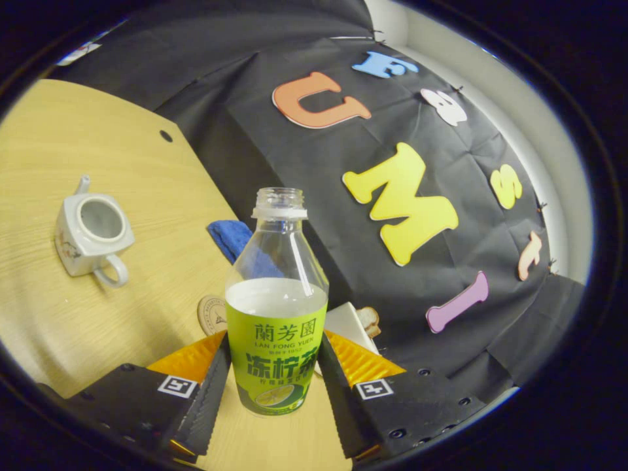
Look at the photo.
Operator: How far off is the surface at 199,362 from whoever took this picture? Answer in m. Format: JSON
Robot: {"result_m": 0.077}
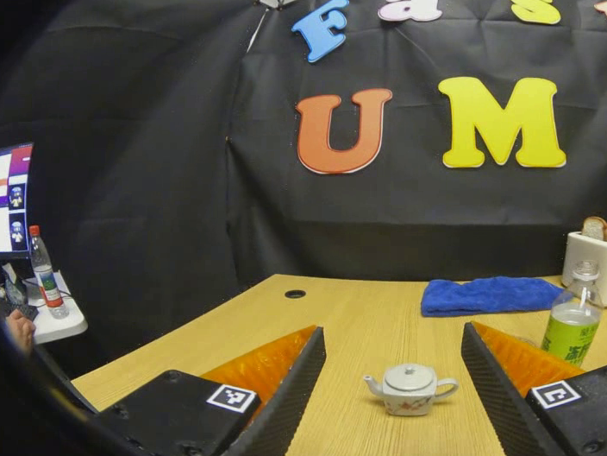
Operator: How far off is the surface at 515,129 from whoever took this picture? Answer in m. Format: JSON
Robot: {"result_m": 0.486}
